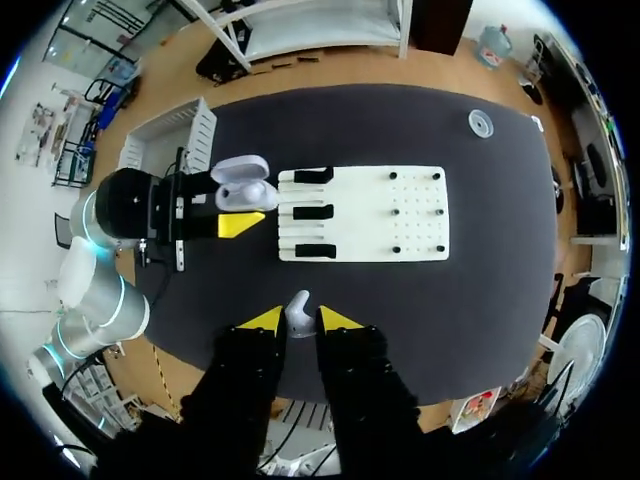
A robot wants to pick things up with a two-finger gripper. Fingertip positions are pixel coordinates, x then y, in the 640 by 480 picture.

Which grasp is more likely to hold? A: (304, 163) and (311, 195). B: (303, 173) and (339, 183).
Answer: A

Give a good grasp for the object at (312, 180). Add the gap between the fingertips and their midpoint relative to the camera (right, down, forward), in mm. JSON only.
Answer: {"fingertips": [[315, 166], [315, 190]], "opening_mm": 41, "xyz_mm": [13, -92, 345]}

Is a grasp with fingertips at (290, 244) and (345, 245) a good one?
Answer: Yes

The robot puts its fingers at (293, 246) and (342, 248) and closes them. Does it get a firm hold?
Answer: Yes

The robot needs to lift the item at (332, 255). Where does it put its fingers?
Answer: [[316, 264], [321, 234]]

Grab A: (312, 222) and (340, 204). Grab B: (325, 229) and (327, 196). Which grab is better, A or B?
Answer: B

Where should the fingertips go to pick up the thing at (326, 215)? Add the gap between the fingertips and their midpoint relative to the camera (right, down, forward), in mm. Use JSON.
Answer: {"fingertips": [[318, 197], [324, 229]], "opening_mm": 53, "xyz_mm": [22, -32, 341]}

